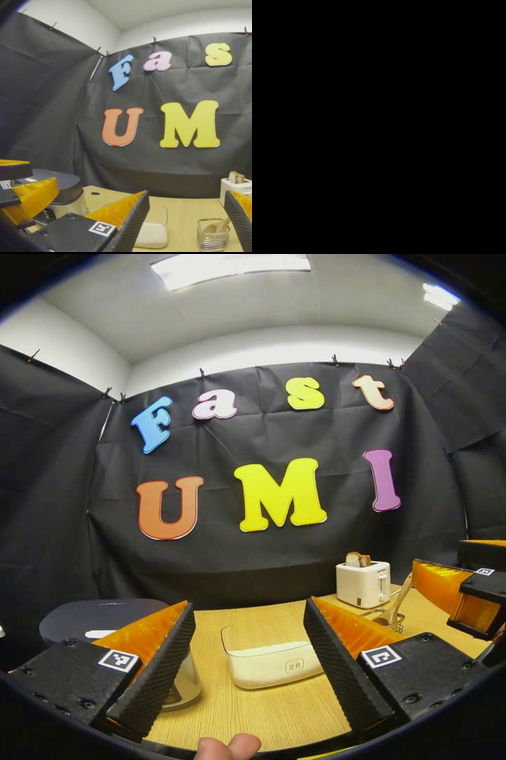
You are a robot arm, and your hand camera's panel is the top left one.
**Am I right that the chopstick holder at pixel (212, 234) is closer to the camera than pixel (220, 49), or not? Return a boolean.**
True

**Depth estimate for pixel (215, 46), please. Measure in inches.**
Pixel (215, 46) is at a depth of 36.0 in.

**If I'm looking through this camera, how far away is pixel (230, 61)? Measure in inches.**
Pixel (230, 61) is at a depth of 31.8 in.

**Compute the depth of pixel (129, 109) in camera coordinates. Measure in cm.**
From where the picture was taken, pixel (129, 109) is about 114.6 cm away.

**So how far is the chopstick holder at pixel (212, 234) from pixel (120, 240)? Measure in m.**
The estimated distance from pixel (120, 240) to the chopstick holder at pixel (212, 234) is 0.343 m.

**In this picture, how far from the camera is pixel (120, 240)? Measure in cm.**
Looking through the camera, pixel (120, 240) is about 6.7 cm away.

